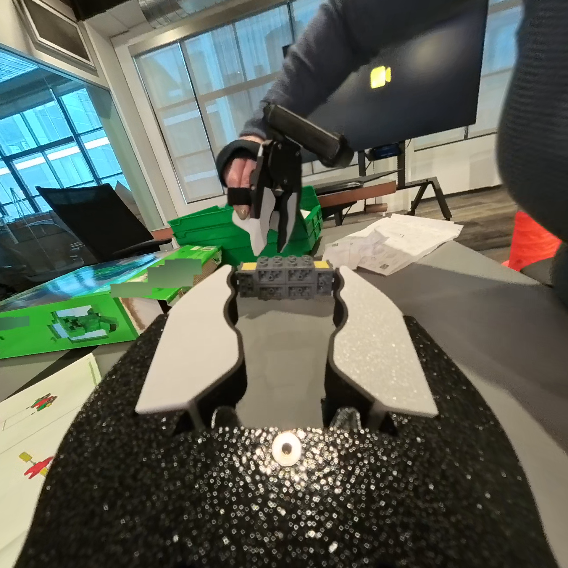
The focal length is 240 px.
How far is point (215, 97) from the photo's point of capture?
136.79 inches

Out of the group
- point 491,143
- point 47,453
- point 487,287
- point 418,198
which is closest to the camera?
point 47,453

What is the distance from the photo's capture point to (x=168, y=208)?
13.114 ft

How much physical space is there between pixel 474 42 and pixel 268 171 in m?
3.040

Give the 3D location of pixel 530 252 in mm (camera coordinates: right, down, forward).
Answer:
(1330, -168, 1284)

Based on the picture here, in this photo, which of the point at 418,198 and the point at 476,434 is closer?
the point at 476,434

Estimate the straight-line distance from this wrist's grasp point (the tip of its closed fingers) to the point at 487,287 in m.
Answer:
0.267

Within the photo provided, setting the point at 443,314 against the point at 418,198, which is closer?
the point at 443,314

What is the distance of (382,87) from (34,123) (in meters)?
4.913

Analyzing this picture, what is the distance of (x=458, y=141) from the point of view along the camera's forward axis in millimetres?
3355

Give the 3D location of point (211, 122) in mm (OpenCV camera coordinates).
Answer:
(-1093, -2458, 3617)

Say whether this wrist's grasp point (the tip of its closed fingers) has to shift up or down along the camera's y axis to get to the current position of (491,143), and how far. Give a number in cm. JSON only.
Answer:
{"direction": "up", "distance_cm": 194.8}

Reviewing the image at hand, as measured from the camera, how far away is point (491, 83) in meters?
3.055

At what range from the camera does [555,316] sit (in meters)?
0.214

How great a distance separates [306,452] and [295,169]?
0.342 m

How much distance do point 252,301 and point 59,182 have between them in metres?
5.400

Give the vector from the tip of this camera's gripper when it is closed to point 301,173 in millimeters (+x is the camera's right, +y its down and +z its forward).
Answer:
(24, -150, 198)

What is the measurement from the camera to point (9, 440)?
0.212 meters

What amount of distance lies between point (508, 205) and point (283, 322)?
11.920ft

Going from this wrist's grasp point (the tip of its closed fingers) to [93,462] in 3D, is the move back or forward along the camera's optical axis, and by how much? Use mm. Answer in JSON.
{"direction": "back", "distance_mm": 93}

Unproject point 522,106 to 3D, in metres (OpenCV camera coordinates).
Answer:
(0.184, -0.136, 0.184)

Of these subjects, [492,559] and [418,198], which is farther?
[418,198]

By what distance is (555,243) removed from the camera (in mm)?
1223

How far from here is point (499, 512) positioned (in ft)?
0.147

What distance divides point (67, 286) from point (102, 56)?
4.448 meters

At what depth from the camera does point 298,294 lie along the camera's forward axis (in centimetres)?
13.3

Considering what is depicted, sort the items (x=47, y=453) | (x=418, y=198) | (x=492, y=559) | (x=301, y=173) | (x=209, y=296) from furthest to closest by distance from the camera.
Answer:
(x=418, y=198) > (x=301, y=173) > (x=47, y=453) > (x=209, y=296) > (x=492, y=559)
